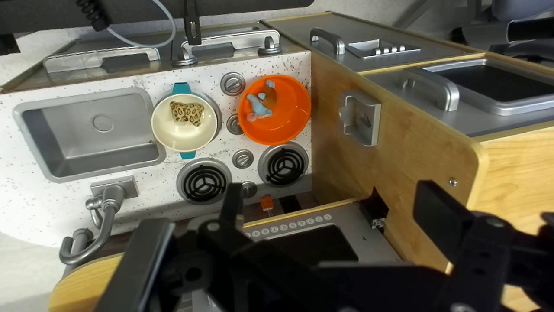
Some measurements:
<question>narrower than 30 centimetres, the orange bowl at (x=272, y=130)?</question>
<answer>yep</answer>
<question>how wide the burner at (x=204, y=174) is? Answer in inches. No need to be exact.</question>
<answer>approx. 5 inches</answer>
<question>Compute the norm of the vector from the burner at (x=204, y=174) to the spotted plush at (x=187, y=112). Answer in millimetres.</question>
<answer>approx. 170 millimetres</answer>
